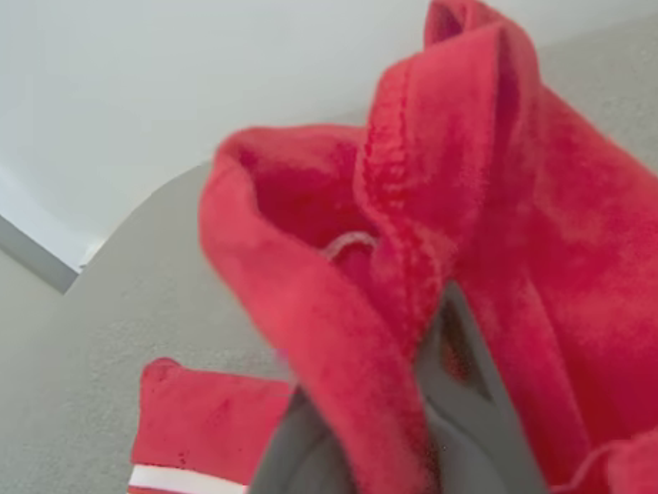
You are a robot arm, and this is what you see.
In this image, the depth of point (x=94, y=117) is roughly 92.1 cm.
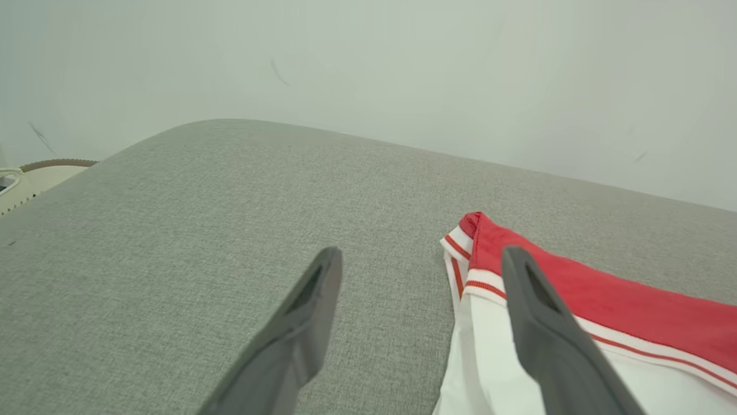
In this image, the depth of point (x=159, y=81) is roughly 65.9 cm.
